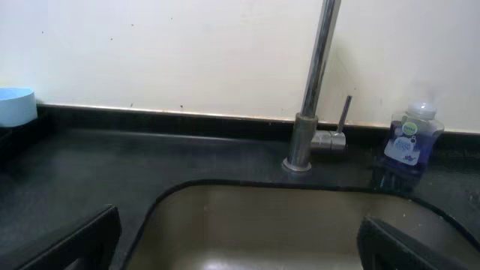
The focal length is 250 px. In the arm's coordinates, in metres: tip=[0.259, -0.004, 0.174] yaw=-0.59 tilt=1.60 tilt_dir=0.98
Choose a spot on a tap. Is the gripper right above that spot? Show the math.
Tap: pixel (315, 82)
Going straight down, the gripper lands: below the picture
Offset right in the picture: about 0.108 m
Offset up in the picture: about 0.292 m
Picture right, in the arm's axes = (cos(yaw), sin(yaw)) = (cos(-0.59), sin(-0.59)) = (0.831, -0.556)
Picture up, in the arm's axes = (-sin(yaw), cos(yaw)) = (0.556, 0.831)
Move = offset right * picture right + offset up * picture up = 0.108 * (0.831, -0.556) + 0.292 * (0.556, 0.831) = (0.252, 0.183) m
New position = tip + move = (0.259, -0.004) + (0.252, 0.183) = (0.511, 0.179) m
Distance to move = sqrt(0.252^2 + 0.183^2) = 0.311 m
Lined up (within 0.02 m)? 0.311 >= 0.02, so no
